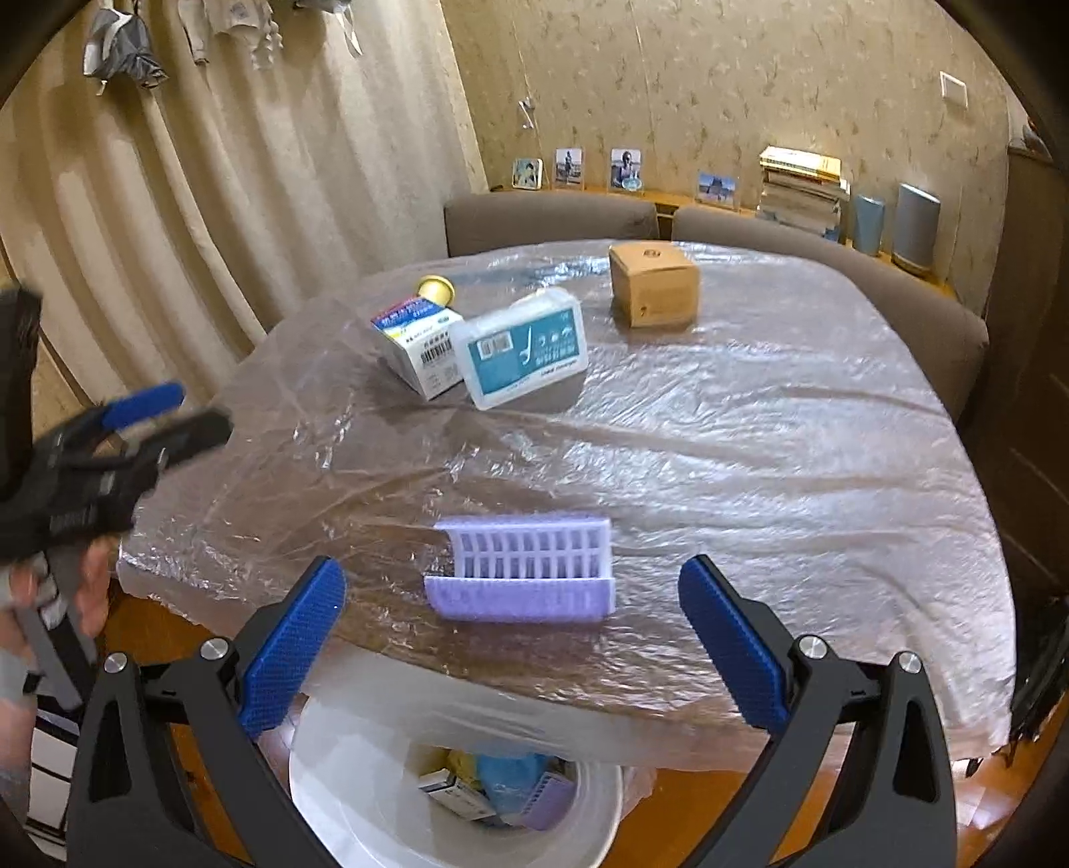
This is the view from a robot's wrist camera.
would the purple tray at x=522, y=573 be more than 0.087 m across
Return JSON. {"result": false}
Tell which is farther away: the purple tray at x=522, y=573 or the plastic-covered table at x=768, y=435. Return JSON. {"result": "plastic-covered table"}
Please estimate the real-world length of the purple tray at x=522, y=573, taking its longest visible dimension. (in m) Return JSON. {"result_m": 0.061}
